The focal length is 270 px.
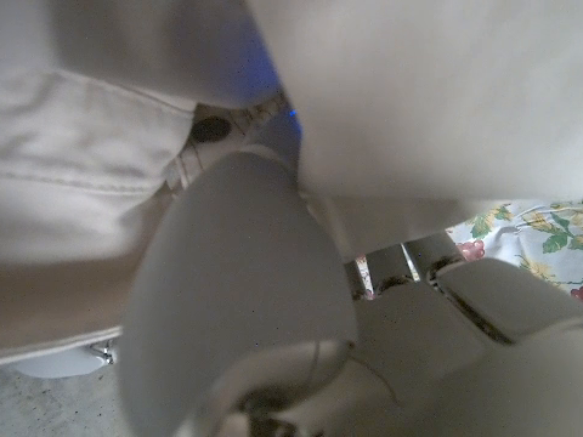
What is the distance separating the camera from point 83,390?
61.9 cm

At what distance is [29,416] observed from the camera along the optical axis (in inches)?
22.25

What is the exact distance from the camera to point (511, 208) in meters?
0.397

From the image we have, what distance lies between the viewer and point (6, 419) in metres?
0.546

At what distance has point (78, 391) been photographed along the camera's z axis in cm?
61.5

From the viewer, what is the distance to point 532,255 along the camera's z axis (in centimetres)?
39.5
